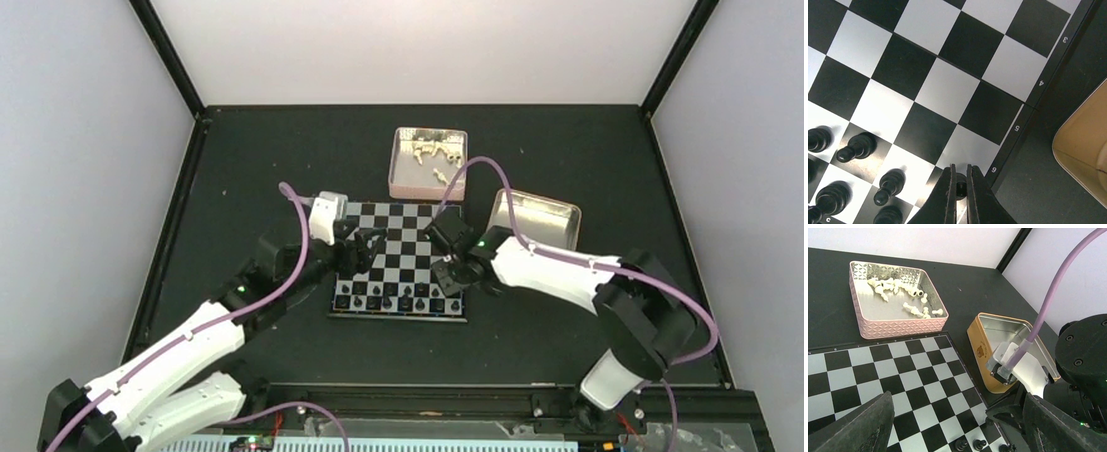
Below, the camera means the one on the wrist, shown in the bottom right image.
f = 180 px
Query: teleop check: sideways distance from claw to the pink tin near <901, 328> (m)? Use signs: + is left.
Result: 0.112
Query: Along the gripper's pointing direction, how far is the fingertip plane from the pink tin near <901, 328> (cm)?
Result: 25.2
